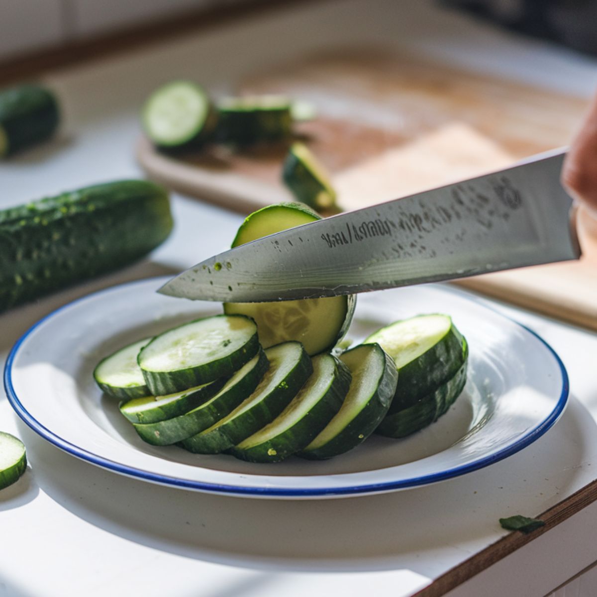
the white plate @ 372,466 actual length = 9.6 inches
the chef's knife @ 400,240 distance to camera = 23.5 inches
